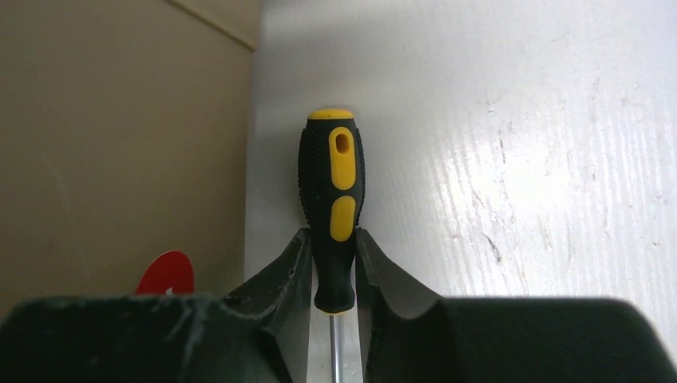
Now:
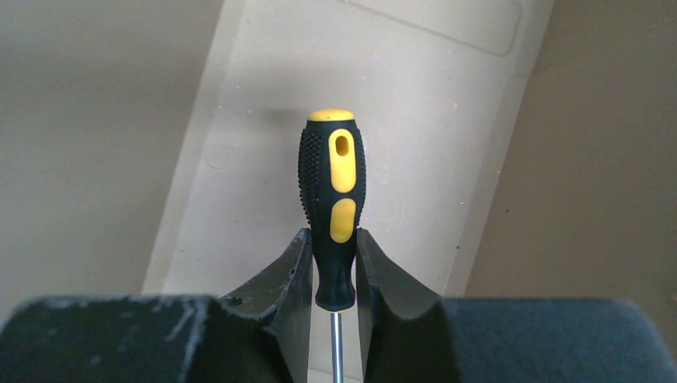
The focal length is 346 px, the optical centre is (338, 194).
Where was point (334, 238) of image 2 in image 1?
moved
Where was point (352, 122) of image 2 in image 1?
moved
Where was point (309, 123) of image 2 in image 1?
moved
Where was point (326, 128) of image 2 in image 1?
moved
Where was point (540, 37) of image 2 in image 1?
out of view
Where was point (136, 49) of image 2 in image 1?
out of view
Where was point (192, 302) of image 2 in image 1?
on the gripper
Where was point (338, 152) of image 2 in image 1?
moved
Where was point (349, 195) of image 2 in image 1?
moved
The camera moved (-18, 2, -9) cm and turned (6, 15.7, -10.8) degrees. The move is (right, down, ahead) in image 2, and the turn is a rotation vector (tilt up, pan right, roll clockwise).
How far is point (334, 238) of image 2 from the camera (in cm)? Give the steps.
Same point in image 1: it moved, so can't triangulate
Estimated depth ≈ 13.3 cm
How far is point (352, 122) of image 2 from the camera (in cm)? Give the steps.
Same point in image 1: it moved, so can't triangulate
Estimated depth ≈ 12.8 cm
